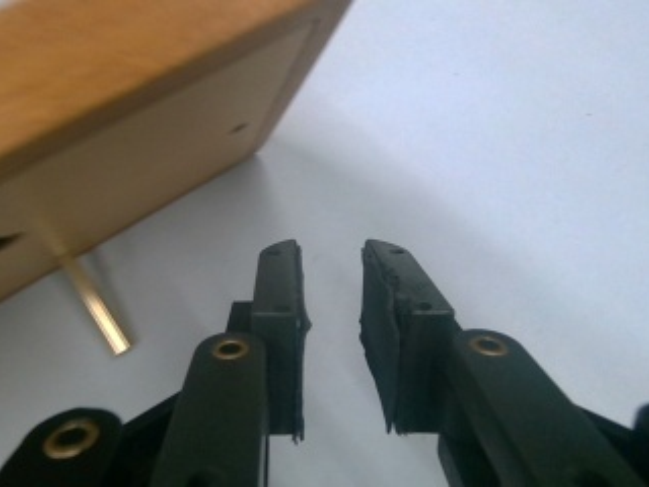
[INFO] the thin brass leg depth estimate: 154 millimeters.
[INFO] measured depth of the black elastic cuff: Not visible.
